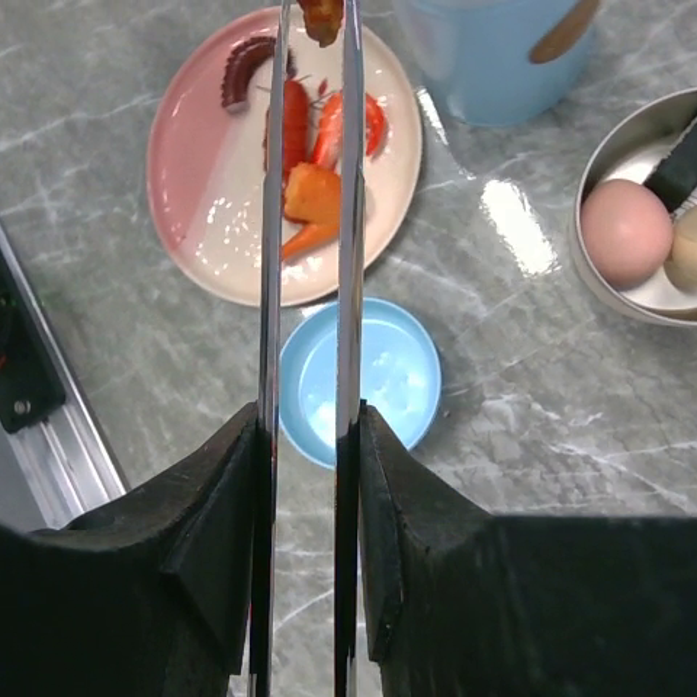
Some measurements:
- the egg at pixel [628, 228] grasp width: 0.045m
